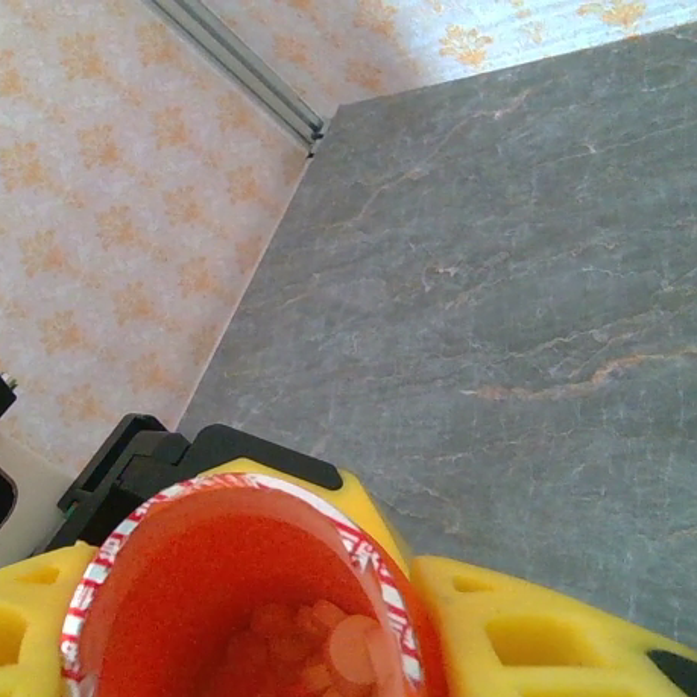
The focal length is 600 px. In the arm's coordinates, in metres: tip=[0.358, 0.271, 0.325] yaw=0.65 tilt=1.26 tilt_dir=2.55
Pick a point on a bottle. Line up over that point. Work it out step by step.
Bottle: at (155, 608)
Spot straight below the gripper: (271, 582)
Error right in the picture ≈ -0.006 m
Error up in the picture ≈ -0.006 m
Picture right, in the arm's axes = (cos(yaw), sin(yaw)) = (cos(0.65), sin(0.65)) = (0.796, 0.605)
Picture up, in the arm's axes = (-sin(yaw), cos(yaw)) = (-0.605, 0.796)
Move = error right × picture right + error up × picture up = -0.006 × (0.796, 0.605) + (-0.006) × (-0.605, 0.796) = (-0.001, -0.008) m
Target = tip + move = (0.358, 0.271) + (-0.001, -0.008) = (0.357, 0.263) m
Length of the move = √((-0.001)² + (-0.008)²) = 0.008 m
Already lined up (within 0.02 m)? 0.008 < 0.02, so yes
